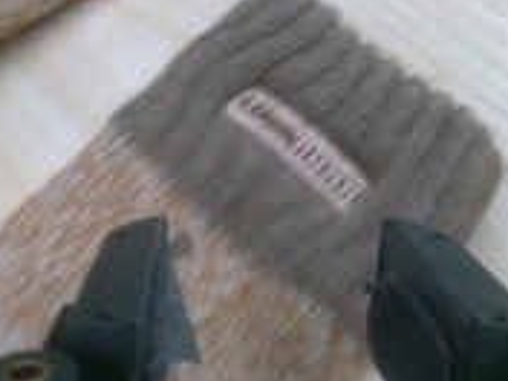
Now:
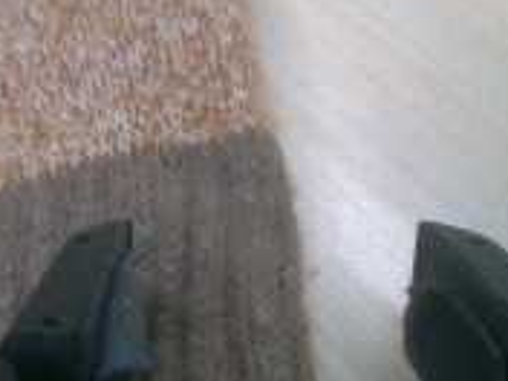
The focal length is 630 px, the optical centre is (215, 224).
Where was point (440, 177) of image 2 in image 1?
out of view
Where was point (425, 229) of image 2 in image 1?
on the gripper
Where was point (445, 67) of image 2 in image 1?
out of view
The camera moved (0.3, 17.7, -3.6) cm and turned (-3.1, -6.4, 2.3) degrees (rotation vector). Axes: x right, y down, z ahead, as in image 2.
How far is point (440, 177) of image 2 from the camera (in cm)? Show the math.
In image 1: out of view, so can't triangulate
Estimated depth: about 13.0 cm
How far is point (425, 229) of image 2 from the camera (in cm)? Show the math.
In image 1: it moves with the camera, so can't triangulate
Estimated depth: about 9.3 cm
